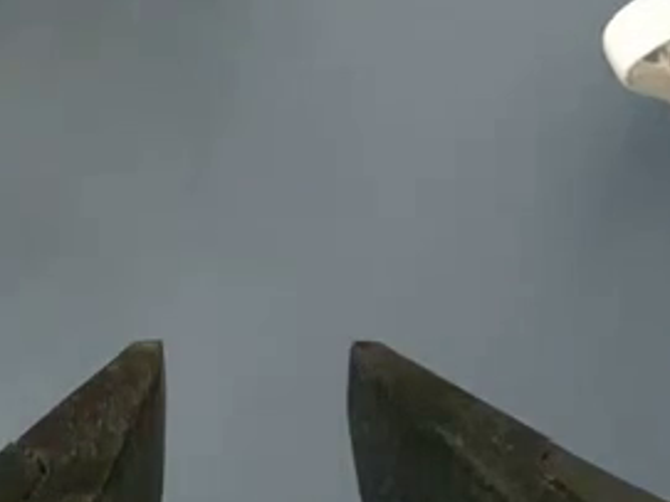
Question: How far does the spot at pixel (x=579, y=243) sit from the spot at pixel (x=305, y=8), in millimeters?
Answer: Approximately 151 millimeters.

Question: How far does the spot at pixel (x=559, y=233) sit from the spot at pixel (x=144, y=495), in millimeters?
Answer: Approximately 269 millimeters.

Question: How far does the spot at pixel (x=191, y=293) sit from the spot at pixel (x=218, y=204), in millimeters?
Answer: Approximately 40 millimeters.

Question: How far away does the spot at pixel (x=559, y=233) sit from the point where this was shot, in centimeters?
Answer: Approximately 32.9 centimeters.

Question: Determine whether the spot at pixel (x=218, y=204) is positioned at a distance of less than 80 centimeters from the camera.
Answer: Yep.

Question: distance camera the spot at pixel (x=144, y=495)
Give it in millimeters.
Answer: Approximately 83 millimeters.

